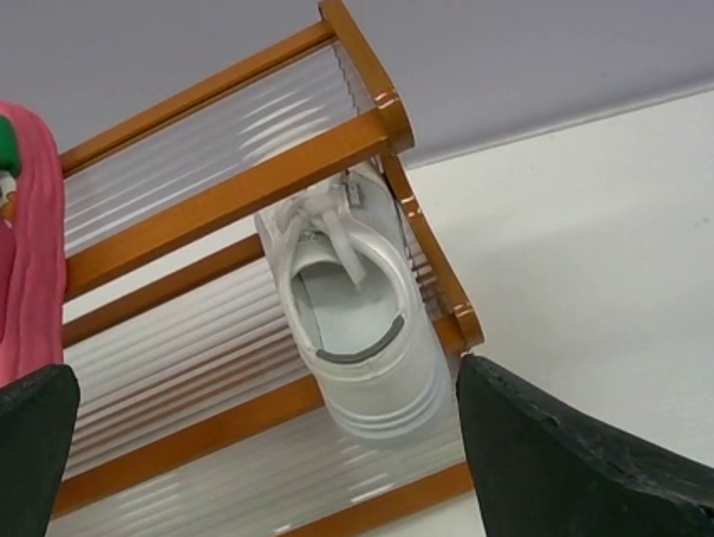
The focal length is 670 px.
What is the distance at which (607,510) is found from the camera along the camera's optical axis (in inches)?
3.26

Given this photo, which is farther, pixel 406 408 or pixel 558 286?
pixel 558 286

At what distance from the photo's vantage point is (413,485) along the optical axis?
0.487 m

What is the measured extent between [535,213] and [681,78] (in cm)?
18.4

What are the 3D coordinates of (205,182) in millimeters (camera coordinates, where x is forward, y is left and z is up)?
(330, 77, 44)

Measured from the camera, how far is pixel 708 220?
0.563m

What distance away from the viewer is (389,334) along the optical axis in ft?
1.024

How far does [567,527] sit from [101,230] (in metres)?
0.298

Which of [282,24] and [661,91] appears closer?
[282,24]

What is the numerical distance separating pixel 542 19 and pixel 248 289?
35.0 centimetres

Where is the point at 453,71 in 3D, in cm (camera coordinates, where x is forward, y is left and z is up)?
(59.9, -8.3, 17.3)

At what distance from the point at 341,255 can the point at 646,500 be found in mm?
279

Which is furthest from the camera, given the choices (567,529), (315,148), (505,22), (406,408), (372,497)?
(505,22)

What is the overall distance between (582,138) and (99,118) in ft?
1.469

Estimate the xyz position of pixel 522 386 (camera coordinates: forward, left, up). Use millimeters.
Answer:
(125, -30, -22)

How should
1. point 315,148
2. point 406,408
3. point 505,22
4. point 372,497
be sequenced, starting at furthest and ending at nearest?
point 505,22 > point 372,497 > point 406,408 > point 315,148

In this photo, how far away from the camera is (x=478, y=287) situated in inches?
23.04

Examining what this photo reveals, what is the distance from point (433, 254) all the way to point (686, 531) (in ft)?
1.106

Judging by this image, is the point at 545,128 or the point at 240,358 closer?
the point at 240,358

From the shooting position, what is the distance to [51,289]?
0.291 metres

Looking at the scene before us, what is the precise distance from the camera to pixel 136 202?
1.109ft

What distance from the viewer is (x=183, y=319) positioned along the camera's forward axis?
2.109 feet

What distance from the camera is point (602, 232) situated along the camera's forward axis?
582 millimetres
